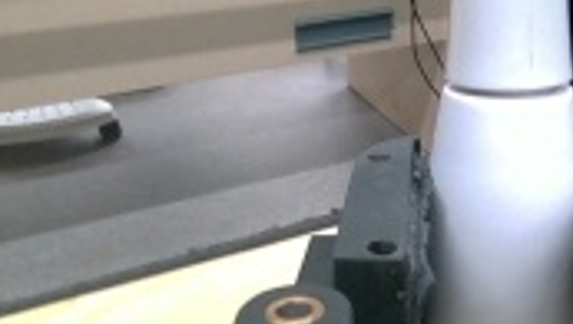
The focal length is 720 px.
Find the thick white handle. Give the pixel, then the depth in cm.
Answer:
[508, 259], 8.7 cm

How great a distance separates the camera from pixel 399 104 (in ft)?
5.653

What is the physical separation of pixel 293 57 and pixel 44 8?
1.388 feet

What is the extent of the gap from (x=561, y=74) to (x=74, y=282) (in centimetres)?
132.4

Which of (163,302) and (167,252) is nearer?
(163,302)

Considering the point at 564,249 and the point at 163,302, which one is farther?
the point at 163,302

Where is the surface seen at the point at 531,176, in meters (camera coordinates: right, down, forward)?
(0.031, 0.002, 0.087)

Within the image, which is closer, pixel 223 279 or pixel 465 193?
pixel 465 193

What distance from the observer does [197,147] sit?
5.689 ft

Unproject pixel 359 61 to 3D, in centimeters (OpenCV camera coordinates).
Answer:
(19.5, -26.5, 188.5)

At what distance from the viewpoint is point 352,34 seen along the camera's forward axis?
1.396m

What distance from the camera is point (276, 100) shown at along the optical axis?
6.373 feet

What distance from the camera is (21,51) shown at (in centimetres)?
122.8

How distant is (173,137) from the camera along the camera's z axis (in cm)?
178.5

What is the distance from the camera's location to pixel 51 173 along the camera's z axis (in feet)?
5.496

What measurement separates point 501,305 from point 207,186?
150.8cm

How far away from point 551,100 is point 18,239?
58.09 inches

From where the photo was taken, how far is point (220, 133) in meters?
1.794
